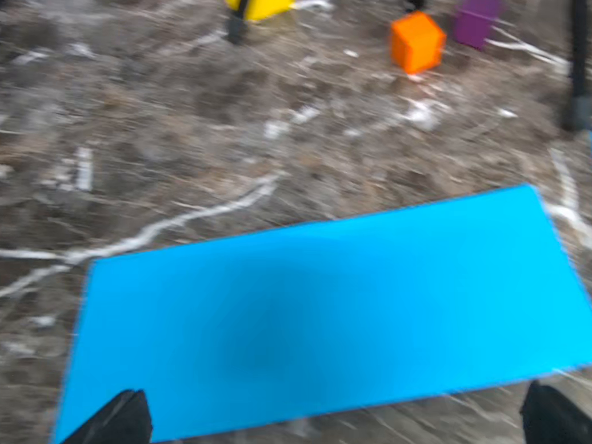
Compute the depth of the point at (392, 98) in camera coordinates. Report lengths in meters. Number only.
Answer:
0.299
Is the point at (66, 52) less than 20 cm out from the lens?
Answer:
no
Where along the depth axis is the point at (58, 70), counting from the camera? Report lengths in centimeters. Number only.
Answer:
37.4
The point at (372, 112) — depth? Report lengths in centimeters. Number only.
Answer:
29.6
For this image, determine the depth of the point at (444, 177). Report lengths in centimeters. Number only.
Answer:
26.4
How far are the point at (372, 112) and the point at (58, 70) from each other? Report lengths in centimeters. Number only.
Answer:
30.0
